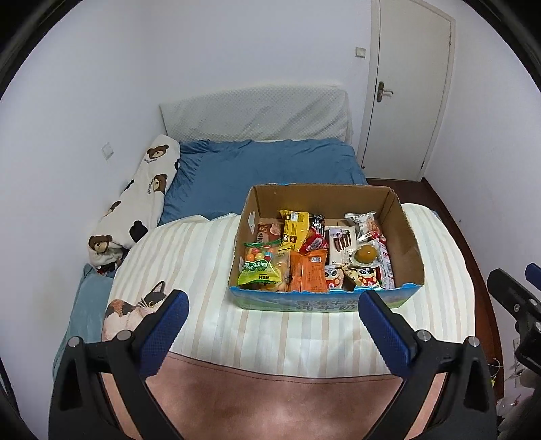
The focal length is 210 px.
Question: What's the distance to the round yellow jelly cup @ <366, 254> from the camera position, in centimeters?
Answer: 38.7 cm

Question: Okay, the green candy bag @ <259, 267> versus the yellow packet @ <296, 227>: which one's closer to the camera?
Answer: the green candy bag

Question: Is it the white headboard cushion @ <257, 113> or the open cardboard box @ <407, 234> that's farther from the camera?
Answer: the white headboard cushion

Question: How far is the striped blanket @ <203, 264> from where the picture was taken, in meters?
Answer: 0.449 m

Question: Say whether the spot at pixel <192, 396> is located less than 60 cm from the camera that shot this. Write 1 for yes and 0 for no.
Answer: 1

